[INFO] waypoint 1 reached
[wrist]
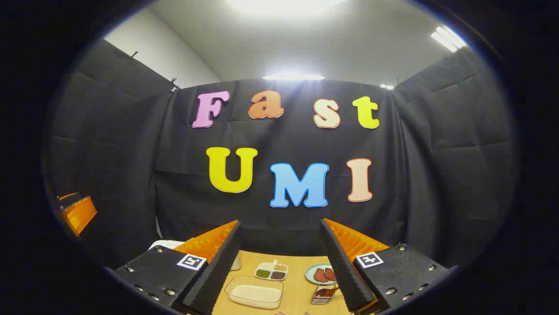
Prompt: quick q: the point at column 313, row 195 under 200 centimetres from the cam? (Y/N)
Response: Y

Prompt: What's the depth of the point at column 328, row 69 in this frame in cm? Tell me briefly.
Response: I'd estimate 222.4 centimetres.

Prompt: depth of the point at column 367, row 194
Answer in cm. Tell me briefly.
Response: I'd estimate 85.2 centimetres.

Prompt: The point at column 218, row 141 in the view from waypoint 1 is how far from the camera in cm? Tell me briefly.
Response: Roughly 92.8 centimetres.

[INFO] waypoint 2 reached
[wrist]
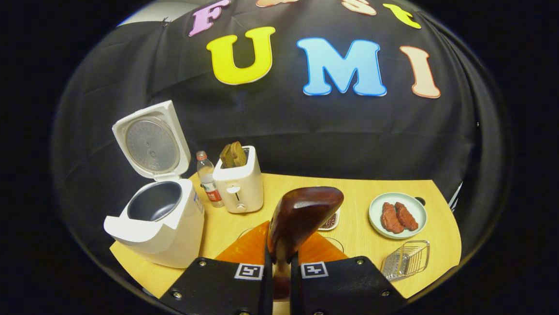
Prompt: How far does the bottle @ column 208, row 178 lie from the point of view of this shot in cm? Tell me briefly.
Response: The depth is 43.4 centimetres.

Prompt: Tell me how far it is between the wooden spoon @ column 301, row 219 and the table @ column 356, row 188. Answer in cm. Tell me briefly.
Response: Approximately 53.2 centimetres.

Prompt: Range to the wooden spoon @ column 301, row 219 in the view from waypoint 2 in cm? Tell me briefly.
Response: It's 6.2 centimetres away.

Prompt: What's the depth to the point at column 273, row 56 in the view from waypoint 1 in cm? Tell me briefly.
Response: That's 205.2 centimetres.

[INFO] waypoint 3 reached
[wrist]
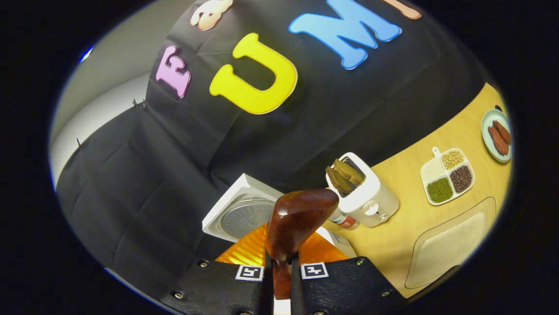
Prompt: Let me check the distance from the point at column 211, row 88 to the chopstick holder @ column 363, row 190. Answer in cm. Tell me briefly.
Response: ~66.2 centimetres

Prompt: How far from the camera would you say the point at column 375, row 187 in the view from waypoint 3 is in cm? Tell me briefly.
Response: Close to 29.5 centimetres.

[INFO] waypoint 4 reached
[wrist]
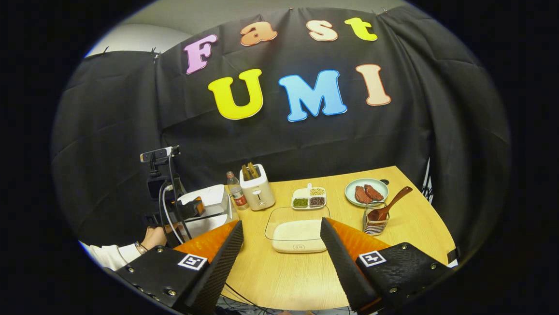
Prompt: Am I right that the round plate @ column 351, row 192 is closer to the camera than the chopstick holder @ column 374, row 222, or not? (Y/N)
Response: N

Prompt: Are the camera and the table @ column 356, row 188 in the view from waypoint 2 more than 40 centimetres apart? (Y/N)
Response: Y

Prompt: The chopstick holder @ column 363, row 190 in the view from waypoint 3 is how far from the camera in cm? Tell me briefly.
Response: Depth: 31.7 centimetres.

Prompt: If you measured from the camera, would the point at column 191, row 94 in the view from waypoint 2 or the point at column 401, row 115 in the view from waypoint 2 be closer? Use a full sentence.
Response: The point at column 401, row 115 in the view from waypoint 2 is the nearer one.

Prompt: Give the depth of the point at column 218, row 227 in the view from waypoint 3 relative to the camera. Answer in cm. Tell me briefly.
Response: About 30.4 centimetres.

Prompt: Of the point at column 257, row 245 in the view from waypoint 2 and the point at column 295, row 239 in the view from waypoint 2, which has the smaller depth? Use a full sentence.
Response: I'd say the point at column 295, row 239 in the view from waypoint 2.

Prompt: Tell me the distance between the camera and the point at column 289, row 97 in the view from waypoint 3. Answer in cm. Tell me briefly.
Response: Estimated at 51.2 centimetres.

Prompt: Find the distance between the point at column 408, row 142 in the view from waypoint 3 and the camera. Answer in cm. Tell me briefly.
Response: The depth is 46.9 centimetres.

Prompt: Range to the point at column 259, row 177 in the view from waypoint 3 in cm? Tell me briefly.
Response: About 76.5 centimetres.

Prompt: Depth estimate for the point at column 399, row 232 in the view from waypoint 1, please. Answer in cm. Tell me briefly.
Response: It's about 69.3 centimetres away.

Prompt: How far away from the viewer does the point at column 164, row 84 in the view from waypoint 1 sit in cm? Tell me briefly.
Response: It's roughly 96.8 centimetres from the lens.

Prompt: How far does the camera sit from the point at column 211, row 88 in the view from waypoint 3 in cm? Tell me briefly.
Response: 53.5 centimetres.

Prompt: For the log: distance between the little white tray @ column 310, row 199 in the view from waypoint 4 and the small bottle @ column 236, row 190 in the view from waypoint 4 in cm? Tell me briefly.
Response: ~34.0 centimetres

